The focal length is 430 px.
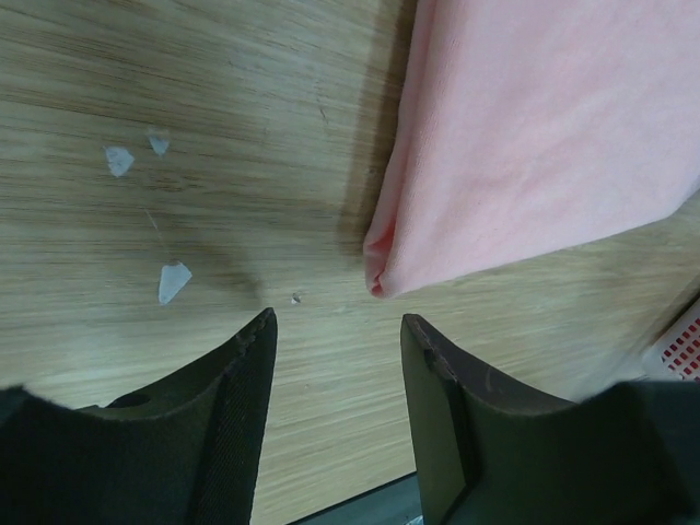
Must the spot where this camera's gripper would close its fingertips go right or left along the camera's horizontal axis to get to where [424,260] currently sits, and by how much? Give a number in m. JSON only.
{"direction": "right", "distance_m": 0.029}

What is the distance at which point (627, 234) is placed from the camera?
28.5cm

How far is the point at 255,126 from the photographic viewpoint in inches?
4.45

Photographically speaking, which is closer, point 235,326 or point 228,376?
point 228,376

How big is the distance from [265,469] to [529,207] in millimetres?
190

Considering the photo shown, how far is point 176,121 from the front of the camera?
103mm

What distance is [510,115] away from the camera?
0.13 metres

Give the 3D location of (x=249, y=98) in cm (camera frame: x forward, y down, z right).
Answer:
(10.8, -4.2, -2.6)

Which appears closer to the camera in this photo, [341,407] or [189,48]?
[189,48]

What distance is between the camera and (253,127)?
0.371ft

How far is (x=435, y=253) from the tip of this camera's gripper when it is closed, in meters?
0.04

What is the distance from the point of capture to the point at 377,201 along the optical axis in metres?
0.15

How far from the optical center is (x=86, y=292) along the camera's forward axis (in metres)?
0.12

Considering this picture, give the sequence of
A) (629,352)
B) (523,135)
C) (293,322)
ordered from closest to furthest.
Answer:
(523,135) → (293,322) → (629,352)

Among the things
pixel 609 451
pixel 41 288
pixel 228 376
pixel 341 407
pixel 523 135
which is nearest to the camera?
pixel 609 451

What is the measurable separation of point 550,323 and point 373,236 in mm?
222

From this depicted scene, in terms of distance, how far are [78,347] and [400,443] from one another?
24.4 cm

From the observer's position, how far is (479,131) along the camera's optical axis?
0.424 ft

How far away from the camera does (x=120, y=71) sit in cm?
9.1

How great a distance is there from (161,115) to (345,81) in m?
0.05

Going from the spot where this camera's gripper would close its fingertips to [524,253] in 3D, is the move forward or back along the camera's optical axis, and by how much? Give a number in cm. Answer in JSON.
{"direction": "forward", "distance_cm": 3.2}

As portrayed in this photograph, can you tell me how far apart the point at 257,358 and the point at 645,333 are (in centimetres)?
53.4

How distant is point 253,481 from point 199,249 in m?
0.07

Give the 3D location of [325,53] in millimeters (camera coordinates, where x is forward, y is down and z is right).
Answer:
(110, -55, -7)

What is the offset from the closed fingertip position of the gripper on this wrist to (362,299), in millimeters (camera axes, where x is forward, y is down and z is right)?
(33, -4, 8)

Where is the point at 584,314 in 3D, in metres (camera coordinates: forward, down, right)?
(0.341, 0.040, 0.187)
